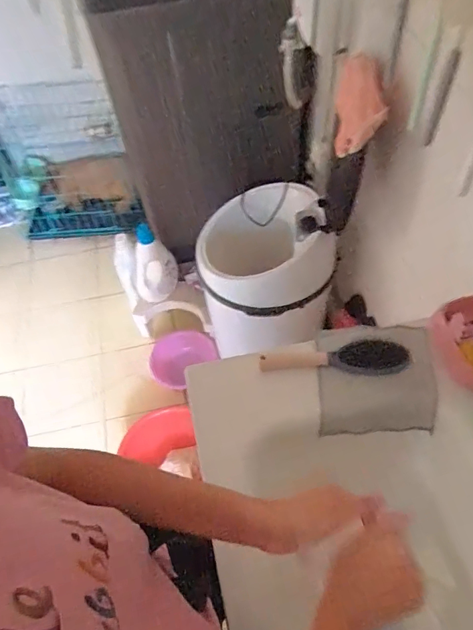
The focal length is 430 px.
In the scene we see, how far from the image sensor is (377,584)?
332mm

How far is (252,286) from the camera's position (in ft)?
3.757

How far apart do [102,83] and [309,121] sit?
860mm

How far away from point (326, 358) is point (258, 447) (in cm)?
17.4

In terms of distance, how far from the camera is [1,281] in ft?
6.599

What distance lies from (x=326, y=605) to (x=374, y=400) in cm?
35.4

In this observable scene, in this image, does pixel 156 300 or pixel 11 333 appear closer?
pixel 156 300

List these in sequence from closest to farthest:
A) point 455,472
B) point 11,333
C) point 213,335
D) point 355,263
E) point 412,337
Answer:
point 455,472 → point 412,337 → point 355,263 → point 213,335 → point 11,333

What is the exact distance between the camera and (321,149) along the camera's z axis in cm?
123.3

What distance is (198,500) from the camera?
14.45 inches

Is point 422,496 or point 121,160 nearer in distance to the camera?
point 422,496

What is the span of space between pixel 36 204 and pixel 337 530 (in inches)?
79.81

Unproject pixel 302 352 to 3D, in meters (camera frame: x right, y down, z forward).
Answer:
(0.104, 0.061, 0.664)

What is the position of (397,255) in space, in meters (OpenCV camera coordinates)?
(0.444, -0.156, 1.209)

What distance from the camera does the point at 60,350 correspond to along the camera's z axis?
1.955 m

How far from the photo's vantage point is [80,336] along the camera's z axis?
1948 mm

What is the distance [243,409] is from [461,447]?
322 mm

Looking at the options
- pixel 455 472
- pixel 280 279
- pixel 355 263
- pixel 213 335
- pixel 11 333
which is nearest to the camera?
pixel 455 472

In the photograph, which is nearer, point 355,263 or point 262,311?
point 262,311

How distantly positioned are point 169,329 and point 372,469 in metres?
1.136

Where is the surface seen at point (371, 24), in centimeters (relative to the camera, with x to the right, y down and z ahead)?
(31.6, -65.6, 110.8)

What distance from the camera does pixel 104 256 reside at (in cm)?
197.9

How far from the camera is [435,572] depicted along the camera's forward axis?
52.9 centimetres
